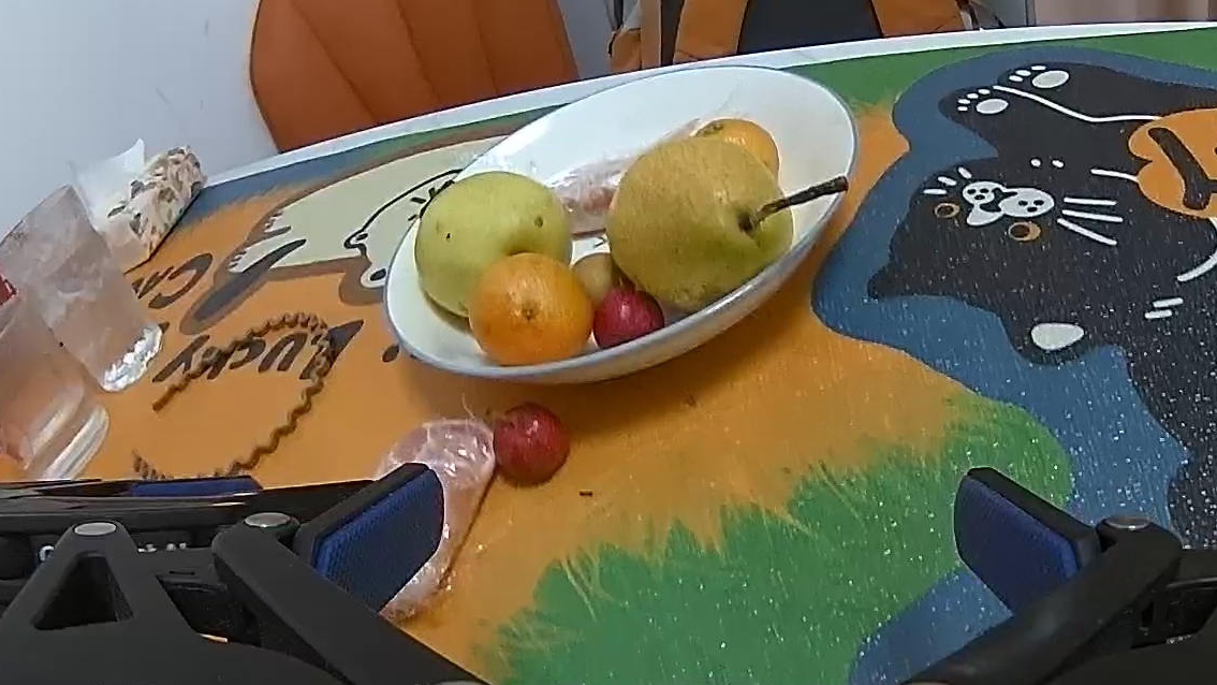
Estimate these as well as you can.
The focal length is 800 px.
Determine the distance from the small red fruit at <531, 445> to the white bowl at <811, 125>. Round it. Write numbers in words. Seventeen centimetres.
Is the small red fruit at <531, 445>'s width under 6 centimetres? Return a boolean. True
